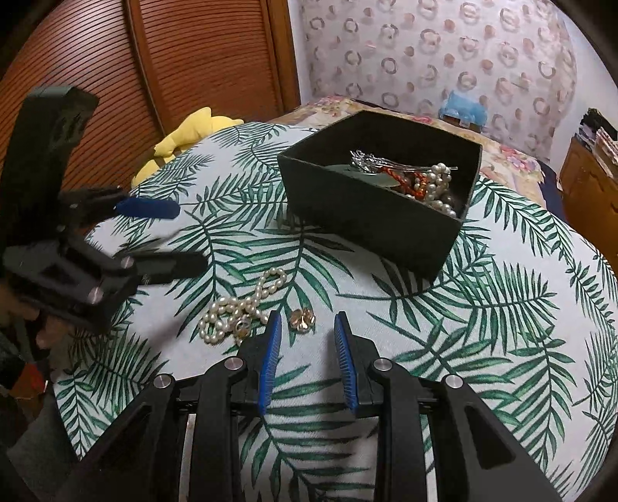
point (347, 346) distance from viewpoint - 9.2 cm
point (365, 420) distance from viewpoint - 10.0 cm
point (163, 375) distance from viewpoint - 6.0 cm
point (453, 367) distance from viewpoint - 10.8 cm
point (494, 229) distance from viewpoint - 16.2 cm
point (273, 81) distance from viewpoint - 103.2 cm
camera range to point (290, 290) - 15.5 cm
